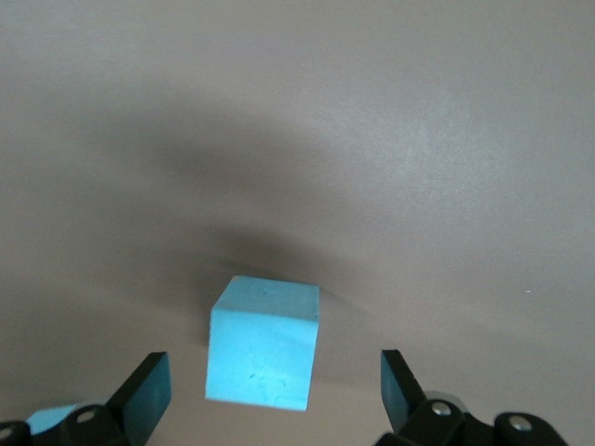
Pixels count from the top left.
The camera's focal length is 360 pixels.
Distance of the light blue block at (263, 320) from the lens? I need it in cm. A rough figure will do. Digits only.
20
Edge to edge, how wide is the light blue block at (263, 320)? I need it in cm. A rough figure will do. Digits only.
6
